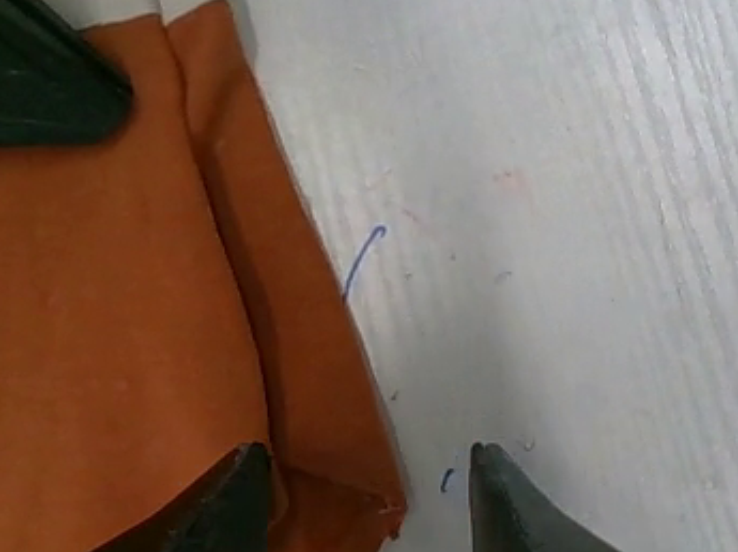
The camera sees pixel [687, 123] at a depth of 154 mm.
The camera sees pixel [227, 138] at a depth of 170 mm.
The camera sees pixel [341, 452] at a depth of 166 mm.
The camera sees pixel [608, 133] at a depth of 157 mm.
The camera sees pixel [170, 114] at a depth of 170 mm.
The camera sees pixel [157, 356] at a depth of 168 mm.
